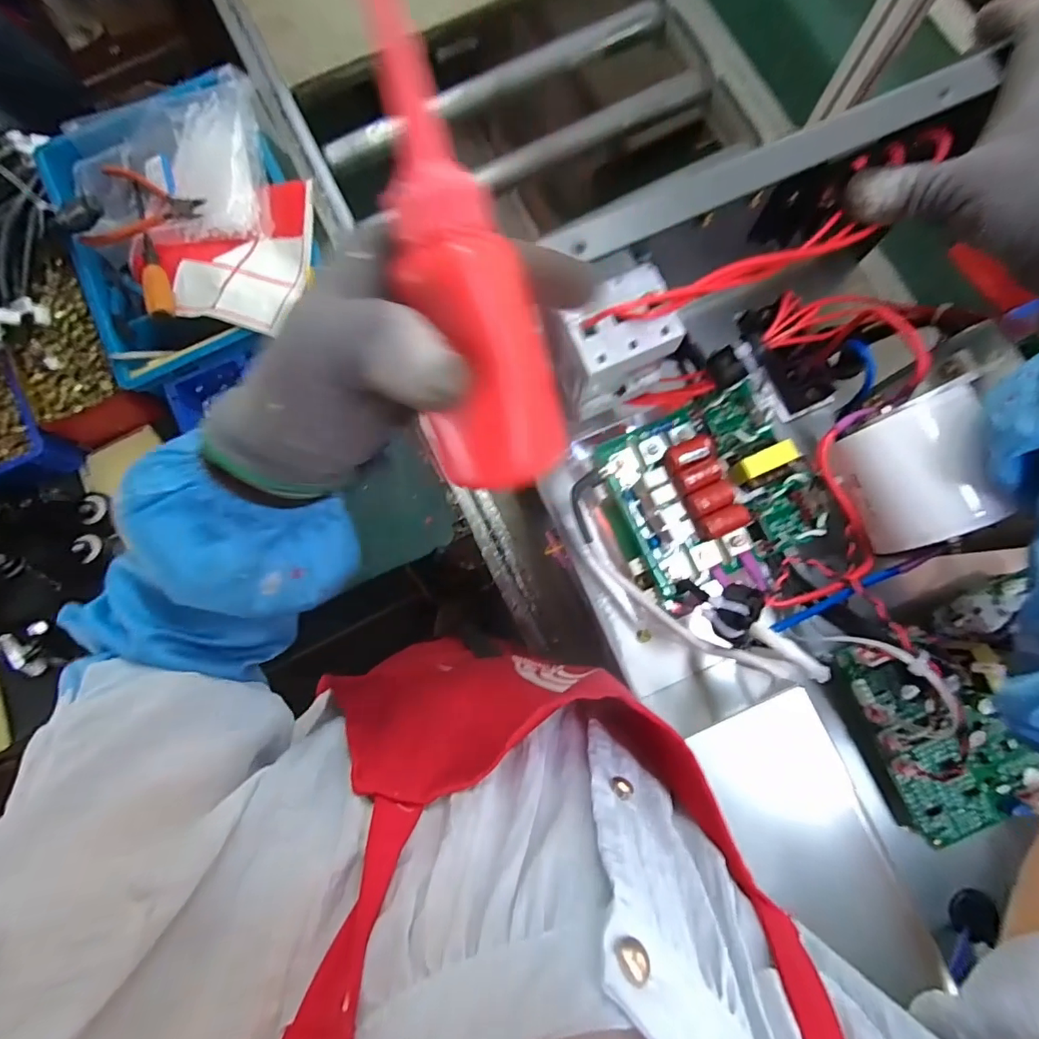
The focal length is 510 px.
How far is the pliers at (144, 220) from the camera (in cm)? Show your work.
Edges: (81, 239), (204, 200)
Real size across the line of sight ≈ 16.2 cm
Size in the image = √((204 - 81)² + (239 - 200)²) = 129 px
Depth = focal length × real size / size in the image = 510 × 16.2 / 129 = 64.0 cm
